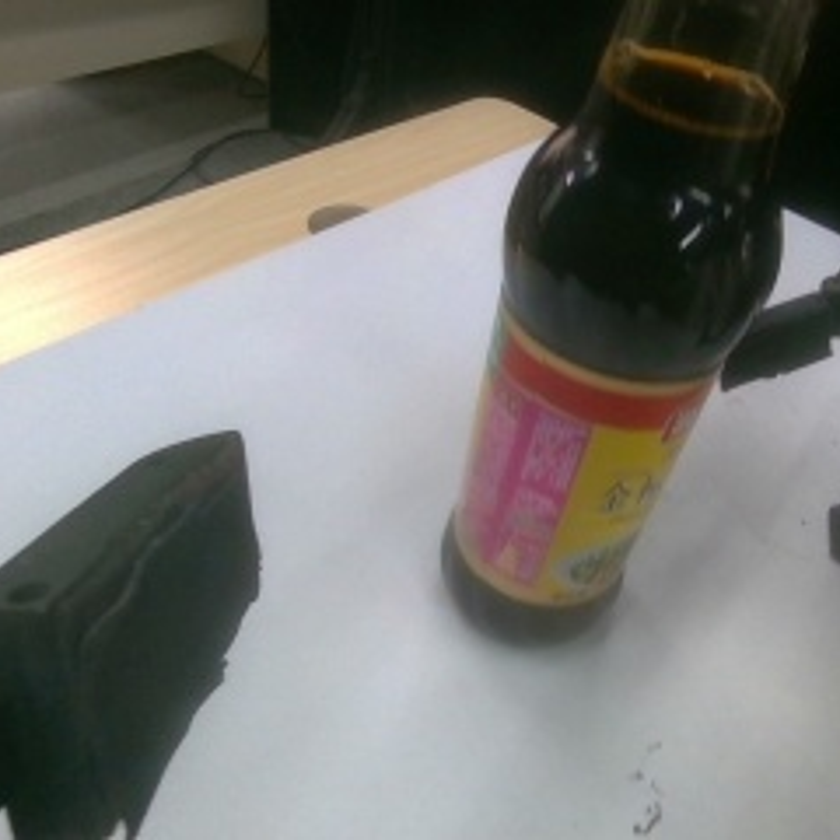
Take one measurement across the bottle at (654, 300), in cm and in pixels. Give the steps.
Physical size ≈ 5.7 cm
Opposite edges: (502, 274), (751, 318)
Size in the image = √((751 − 502)² + (318 − 274)²) = 253 px
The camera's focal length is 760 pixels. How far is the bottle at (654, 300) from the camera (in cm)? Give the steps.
Distance = focal length × physical size ÷ size in the image = 760 × 5.7 ÷ 253 = 17.1 cm
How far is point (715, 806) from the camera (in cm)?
24.2
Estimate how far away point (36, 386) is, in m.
0.31
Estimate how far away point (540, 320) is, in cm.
17.3
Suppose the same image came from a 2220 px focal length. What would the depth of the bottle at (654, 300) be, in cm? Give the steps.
Distance = focal length × physical size ÷ size in the image = 2220 × 5.7 ÷ 253 = 50.0 cm
